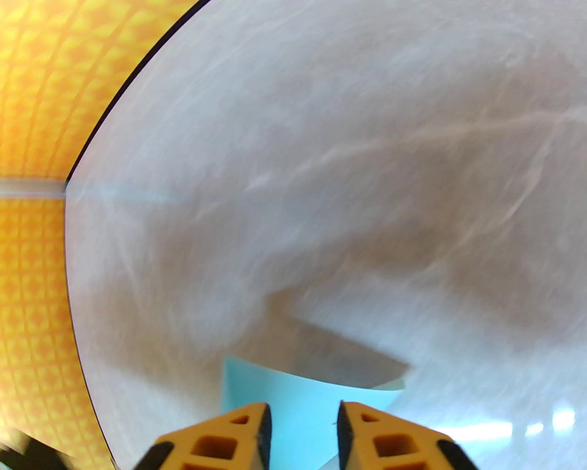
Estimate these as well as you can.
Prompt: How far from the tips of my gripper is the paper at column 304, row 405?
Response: ~3.3 inches

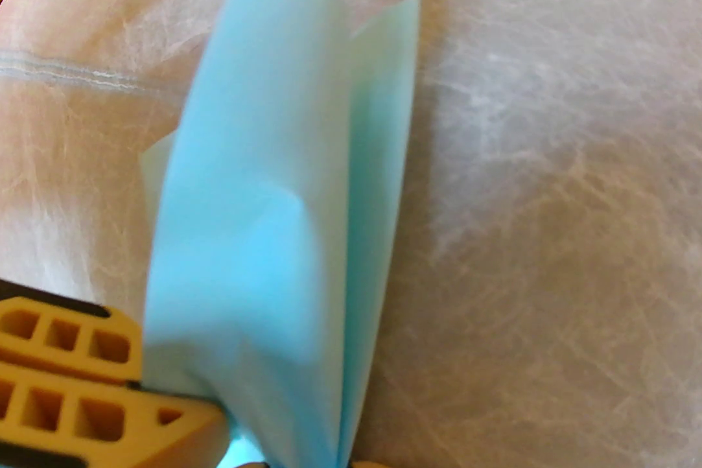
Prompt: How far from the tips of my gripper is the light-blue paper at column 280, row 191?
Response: ~2.4 inches

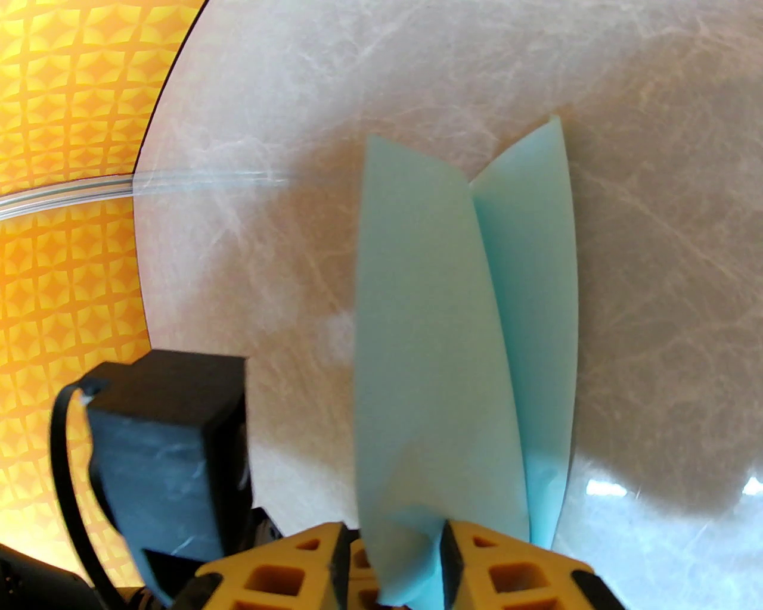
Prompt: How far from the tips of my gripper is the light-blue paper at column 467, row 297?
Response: ~2.3 inches

